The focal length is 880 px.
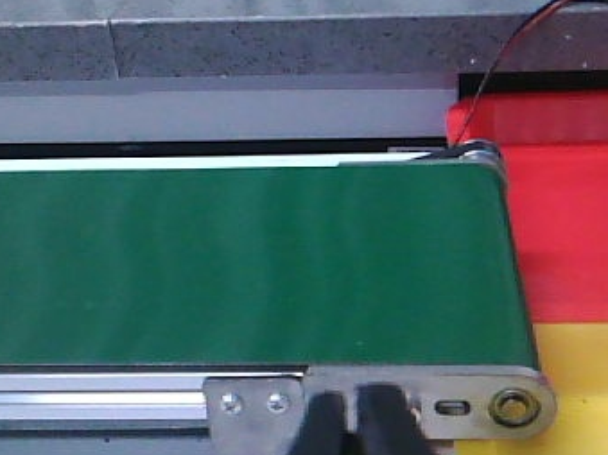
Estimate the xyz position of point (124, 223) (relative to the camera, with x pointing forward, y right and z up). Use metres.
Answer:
(0.388, -0.078, 0.002)

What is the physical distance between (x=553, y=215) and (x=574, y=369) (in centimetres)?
14.8

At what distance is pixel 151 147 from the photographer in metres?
0.628

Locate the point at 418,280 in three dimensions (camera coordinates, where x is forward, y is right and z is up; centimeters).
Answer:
(33.1, 4.3, -2.0)

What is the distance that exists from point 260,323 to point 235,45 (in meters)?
0.291

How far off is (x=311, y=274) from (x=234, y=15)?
0.903 feet

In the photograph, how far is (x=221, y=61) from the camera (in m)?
0.570

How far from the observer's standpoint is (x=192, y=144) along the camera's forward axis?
62.4 centimetres

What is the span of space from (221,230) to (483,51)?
250 mm

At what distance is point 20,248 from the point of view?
1.231 ft

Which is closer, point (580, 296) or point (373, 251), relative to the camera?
point (373, 251)

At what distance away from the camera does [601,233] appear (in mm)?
477

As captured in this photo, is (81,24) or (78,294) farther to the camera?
(81,24)

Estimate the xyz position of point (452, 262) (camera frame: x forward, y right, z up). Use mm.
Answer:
(340, 58, -14)

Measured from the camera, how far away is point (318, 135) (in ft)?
1.997

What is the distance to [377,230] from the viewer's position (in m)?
0.365

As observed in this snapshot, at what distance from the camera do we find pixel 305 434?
9.9cm

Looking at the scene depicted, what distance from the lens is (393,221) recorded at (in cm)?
37.2

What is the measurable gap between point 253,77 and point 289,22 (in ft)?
0.150

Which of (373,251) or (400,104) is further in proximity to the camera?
(400,104)

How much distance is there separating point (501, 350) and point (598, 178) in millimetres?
279

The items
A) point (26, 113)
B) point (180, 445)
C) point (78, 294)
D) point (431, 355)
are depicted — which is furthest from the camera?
point (26, 113)

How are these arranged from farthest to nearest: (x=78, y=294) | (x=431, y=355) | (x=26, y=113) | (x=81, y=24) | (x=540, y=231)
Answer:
(x=26, y=113), (x=81, y=24), (x=540, y=231), (x=78, y=294), (x=431, y=355)
